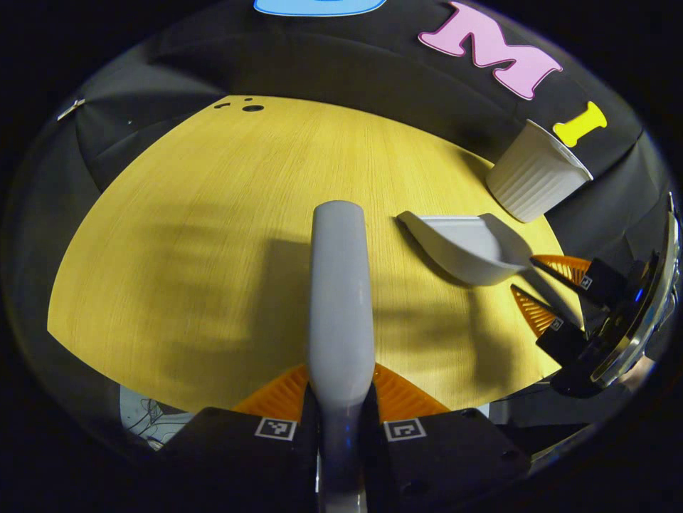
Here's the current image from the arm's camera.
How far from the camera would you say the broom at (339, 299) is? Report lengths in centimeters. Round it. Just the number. 12
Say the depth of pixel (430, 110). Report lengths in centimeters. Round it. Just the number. 48
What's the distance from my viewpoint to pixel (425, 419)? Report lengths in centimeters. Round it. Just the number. 6
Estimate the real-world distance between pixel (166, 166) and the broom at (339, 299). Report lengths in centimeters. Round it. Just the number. 37
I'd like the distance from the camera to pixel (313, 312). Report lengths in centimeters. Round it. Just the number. 12
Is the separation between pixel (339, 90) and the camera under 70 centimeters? yes
